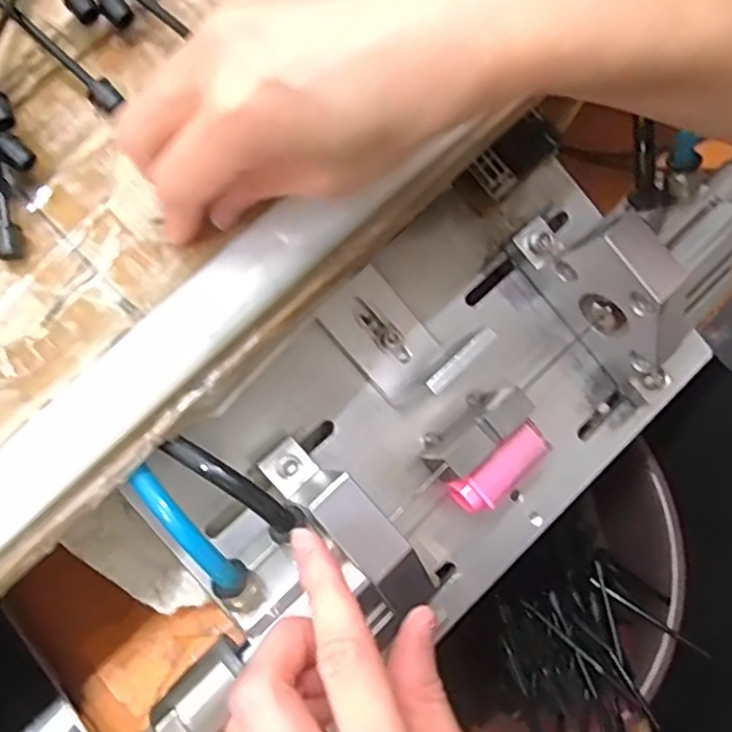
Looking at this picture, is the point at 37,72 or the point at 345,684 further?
the point at 37,72

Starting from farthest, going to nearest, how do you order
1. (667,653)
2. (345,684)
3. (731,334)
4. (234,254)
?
(731,334), (667,653), (234,254), (345,684)

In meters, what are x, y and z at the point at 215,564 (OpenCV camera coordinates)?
(-0.053, 0.069, 0.232)

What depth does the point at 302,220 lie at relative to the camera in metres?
0.235

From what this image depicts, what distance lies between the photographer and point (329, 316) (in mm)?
318

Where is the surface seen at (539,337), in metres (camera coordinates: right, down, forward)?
(0.088, -0.014, 0.351)

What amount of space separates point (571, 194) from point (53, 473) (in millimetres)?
288

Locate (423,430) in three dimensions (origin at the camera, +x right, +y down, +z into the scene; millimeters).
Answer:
(28, 32, 330)

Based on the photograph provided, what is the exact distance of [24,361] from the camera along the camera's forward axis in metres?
0.237

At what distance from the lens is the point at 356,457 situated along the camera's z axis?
31.9cm

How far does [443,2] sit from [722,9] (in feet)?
0.265

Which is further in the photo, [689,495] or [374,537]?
[689,495]

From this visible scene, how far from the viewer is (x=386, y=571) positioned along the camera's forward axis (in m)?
0.249

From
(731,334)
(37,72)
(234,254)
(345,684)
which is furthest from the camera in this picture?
(731,334)

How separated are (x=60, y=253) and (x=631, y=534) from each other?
19.25 inches

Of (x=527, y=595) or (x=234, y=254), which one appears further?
(x=527, y=595)

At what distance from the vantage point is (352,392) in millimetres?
322

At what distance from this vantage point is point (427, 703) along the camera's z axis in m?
0.208

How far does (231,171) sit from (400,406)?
164 mm

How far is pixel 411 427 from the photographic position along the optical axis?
0.328m

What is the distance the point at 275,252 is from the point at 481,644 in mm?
382

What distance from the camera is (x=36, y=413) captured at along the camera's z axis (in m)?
0.221

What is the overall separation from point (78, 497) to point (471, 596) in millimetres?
191
